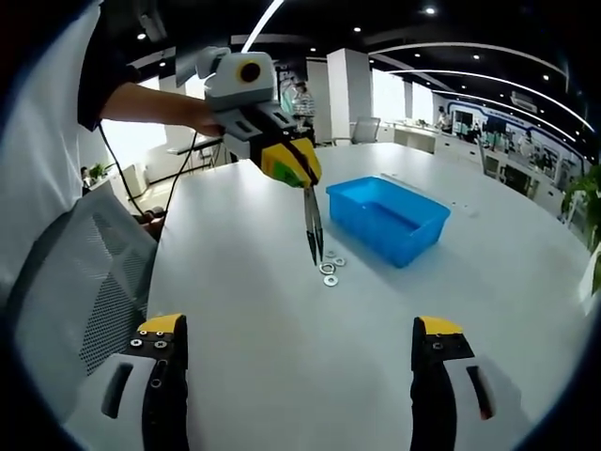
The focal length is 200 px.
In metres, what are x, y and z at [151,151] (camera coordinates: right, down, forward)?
(-3.269, -1.702, 3.160)

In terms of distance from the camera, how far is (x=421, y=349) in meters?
0.07

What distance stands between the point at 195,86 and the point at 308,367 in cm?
460.2

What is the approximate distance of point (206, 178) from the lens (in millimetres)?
616

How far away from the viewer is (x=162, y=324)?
0.08 meters

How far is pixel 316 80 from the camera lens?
3.68 meters

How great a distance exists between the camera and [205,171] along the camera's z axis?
0.70m

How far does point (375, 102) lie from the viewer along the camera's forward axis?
399.6 centimetres

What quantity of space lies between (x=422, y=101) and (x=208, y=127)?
22.287 feet

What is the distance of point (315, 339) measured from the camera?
15.5cm

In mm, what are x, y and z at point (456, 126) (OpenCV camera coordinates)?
(3848, -2569, 3281)

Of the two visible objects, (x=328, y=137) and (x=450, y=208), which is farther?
(x=328, y=137)

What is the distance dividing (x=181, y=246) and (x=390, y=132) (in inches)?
128.22

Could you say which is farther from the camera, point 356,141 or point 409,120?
point 409,120

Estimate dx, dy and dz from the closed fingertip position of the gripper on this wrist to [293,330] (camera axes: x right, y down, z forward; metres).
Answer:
(-0.012, 0.029, 0.039)

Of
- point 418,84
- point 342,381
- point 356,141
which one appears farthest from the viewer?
point 418,84

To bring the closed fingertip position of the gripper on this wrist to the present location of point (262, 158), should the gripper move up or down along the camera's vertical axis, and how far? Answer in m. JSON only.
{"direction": "up", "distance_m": 0.124}

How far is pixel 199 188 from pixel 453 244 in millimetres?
629

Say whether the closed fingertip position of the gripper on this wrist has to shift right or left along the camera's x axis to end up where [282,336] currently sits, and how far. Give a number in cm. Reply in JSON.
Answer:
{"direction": "left", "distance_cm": 2.1}

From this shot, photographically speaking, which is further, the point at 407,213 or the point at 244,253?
the point at 407,213

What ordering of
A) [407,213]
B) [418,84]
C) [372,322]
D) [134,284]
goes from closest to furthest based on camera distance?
[372,322]
[134,284]
[407,213]
[418,84]

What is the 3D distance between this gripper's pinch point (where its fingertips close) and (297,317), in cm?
5.6

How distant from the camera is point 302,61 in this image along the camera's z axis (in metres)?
1.38

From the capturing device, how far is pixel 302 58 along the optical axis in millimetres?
1366

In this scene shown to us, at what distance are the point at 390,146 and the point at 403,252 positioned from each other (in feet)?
3.22

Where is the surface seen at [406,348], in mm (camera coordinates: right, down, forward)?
(91, 104, 134)

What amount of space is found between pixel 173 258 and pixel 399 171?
626 mm
